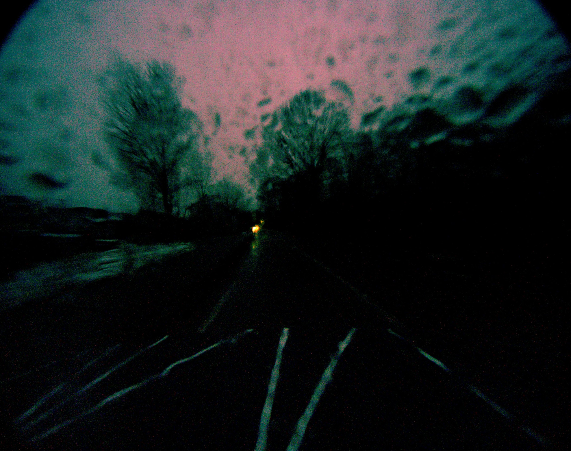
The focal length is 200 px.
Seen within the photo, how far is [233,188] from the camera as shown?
138 feet

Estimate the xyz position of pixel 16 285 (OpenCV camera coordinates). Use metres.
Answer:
(-6.99, 1.49, 5.19)

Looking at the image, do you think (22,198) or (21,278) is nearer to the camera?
(21,278)

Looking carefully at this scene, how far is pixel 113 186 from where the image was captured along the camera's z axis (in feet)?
63.3

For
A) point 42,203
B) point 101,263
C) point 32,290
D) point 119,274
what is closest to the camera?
point 32,290

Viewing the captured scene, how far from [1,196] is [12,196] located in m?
1.07

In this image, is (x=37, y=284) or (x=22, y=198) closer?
(x=37, y=284)

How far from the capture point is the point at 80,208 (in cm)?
5131

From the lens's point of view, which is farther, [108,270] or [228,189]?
[228,189]

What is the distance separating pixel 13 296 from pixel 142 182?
17.4 meters

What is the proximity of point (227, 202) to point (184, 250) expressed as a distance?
1311 inches

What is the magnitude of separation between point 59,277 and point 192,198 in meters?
41.1

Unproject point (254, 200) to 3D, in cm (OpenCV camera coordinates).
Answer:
(-759, -637, 4672)

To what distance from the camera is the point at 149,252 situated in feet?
38.1

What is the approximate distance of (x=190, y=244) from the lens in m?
17.1

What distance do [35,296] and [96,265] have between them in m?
3.61

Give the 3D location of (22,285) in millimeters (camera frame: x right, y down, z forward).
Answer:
(-6888, 1504, 5234)

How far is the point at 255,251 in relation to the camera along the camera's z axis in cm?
1343

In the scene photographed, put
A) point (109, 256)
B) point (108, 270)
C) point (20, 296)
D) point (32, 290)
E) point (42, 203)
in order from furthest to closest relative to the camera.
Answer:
point (42, 203)
point (109, 256)
point (108, 270)
point (32, 290)
point (20, 296)

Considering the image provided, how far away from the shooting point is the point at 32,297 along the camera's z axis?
466cm

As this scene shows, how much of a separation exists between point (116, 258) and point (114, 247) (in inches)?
440

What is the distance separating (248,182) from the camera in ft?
91.9

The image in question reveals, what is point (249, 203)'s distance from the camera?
46158 mm
